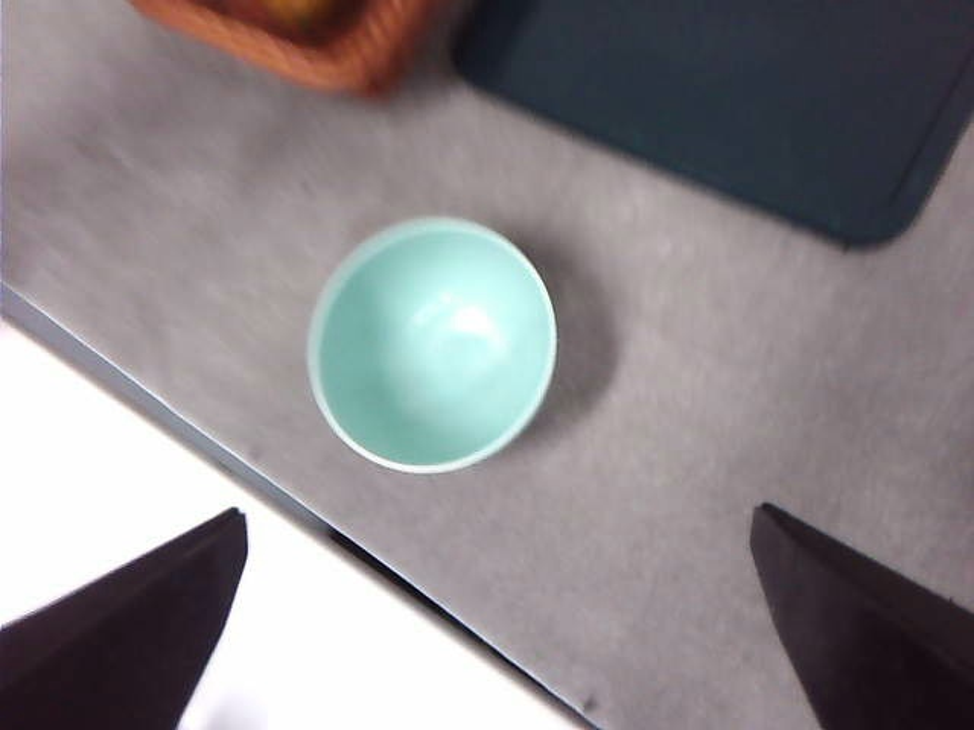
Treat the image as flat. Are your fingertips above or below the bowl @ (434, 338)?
Below.
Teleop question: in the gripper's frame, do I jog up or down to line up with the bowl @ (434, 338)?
Down.
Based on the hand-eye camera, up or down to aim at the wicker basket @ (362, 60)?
Up.
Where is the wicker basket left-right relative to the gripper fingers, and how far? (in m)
Left: 0.07 metres.
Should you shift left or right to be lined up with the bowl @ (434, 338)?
Left.
